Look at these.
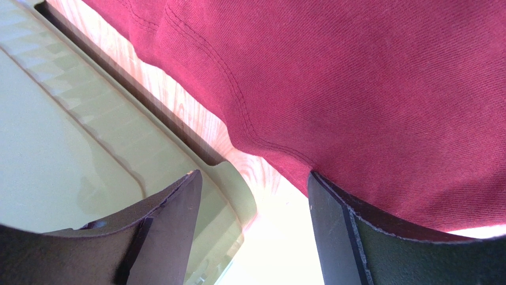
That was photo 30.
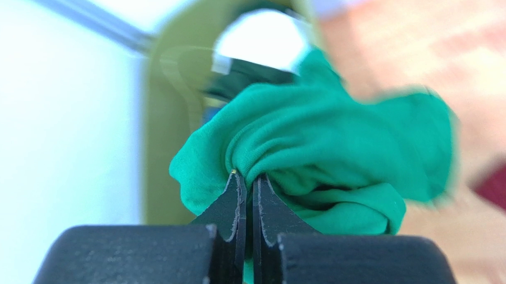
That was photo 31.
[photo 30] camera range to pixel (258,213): 0.235 meters
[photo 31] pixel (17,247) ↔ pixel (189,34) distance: 0.349 meters
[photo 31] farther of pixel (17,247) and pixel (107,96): pixel (107,96)
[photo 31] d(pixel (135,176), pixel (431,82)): 0.419 meters
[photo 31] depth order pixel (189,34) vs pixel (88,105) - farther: pixel (189,34)
